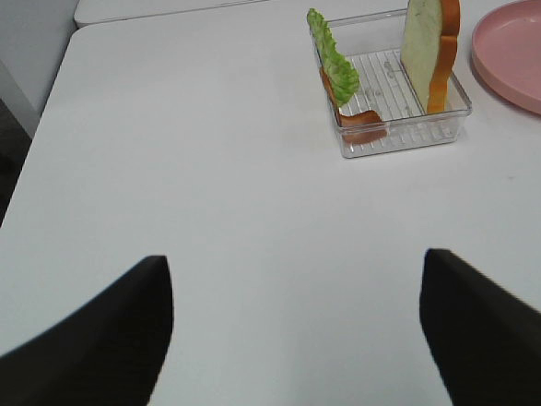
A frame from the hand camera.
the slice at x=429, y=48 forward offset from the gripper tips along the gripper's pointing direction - 37.6 centimeters
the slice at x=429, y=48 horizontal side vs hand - Right
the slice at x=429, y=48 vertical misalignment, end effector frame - Up by 1.7 centimeters
